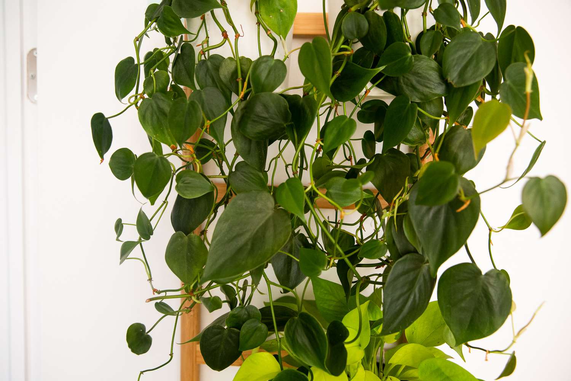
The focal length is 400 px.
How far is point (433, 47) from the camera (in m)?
0.568
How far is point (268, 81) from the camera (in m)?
0.554
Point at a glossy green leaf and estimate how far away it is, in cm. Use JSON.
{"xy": [444, 224], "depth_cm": 44.9}
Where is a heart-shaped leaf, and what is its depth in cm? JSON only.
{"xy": [246, 236], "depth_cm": 48.4}
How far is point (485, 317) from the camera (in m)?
0.477
